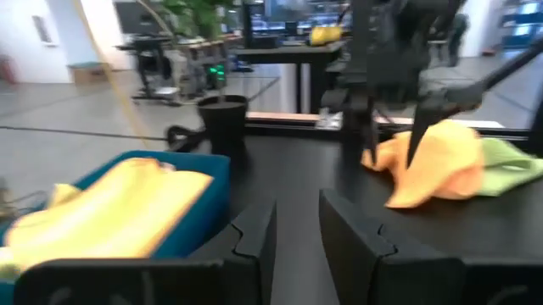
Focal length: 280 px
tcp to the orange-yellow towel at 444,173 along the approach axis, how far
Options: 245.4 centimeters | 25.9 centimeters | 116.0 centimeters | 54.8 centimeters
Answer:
25.9 centimeters
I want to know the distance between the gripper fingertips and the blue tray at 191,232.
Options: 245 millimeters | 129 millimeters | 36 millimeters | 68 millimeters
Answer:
245 millimeters
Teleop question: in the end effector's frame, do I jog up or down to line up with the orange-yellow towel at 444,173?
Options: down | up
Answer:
down
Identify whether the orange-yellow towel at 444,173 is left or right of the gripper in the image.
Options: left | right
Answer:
right
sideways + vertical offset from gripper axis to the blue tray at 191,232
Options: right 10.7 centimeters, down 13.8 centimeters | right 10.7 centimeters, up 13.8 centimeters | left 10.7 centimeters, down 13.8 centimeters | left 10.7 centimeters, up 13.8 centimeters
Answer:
left 10.7 centimeters, down 13.8 centimeters
